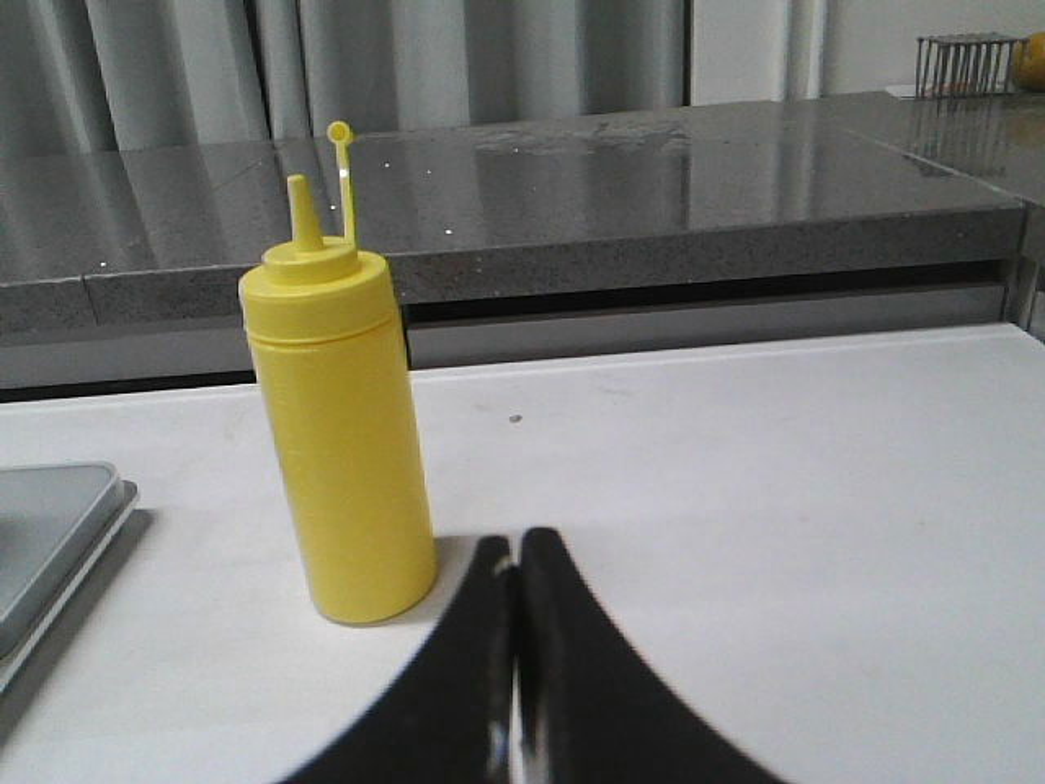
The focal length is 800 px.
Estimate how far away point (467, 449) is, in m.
0.509
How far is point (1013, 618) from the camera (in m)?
0.346
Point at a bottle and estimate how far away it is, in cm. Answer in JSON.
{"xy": [340, 440], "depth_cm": 33.8}
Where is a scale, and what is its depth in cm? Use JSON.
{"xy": [51, 523], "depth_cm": 40.8}
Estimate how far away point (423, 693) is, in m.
0.074
